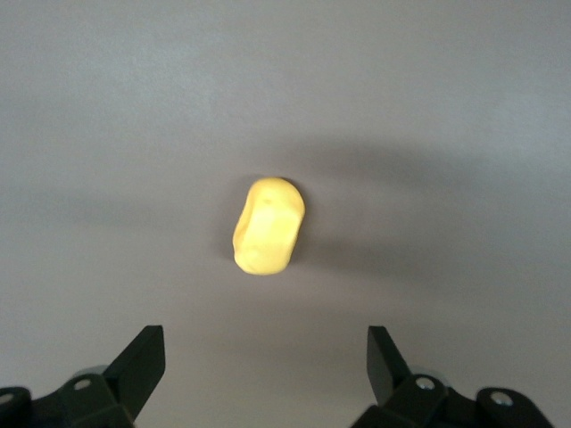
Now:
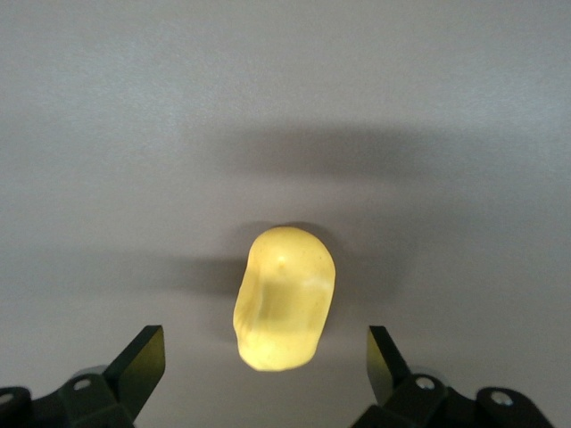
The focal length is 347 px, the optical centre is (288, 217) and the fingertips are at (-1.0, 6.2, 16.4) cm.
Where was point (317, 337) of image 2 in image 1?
[288, 250]
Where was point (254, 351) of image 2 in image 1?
[244, 256]
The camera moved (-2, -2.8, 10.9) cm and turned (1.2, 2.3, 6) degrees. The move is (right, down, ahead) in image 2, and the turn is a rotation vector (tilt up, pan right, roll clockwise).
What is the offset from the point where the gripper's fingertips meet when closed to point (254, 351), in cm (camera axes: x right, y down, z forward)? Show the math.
Same point in image 1: (244, 256)
Lens distortion: small
Corrected for the turn = (244, 256) rotated by (-1.2, -2.3, -6) degrees = (234, 269)
Disparity in y = 269 - 351 = -82 px
Pixels from centre = 269 - 217 = 52 px
Depth = (focal length * move down - pixels from centre * move ahead) / disparity = (347 * (-2.8) - 52 * 10.9) / (-82) = (-971.6 - 566.8) / (-82) = -1538.4 / (-82) = 18.8 cm
Right of the camera = (x - centre x) * depth / focal length = (254 - 288) * 18.8 / 347 = -1.8 cm
Down from the camera = (y - centre y) * depth / focal length = (351 - 217) * 18.8 / 347 = 7.3 cm
From the fingertips = (right, down, depth) - fingertips = (-1.8, 7.3, 18.8) - (-1.0, 6.2, 16.4) = (-0.8, 1.1, 2.4) cm
Would the fingertips close on that exact spot? no
